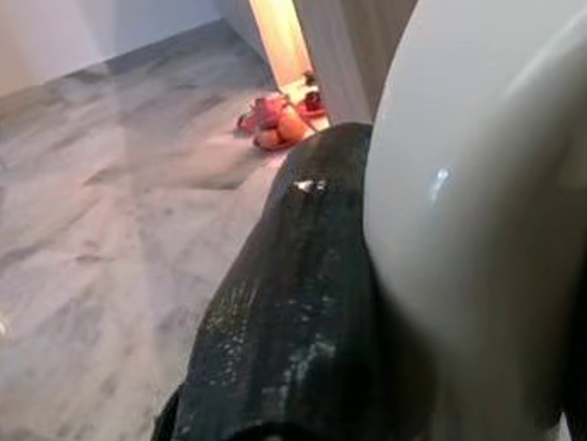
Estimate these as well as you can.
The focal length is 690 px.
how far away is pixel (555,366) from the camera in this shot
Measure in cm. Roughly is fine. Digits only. 7
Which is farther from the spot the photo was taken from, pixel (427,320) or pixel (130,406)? pixel (130,406)
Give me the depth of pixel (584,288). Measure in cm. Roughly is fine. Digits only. 6
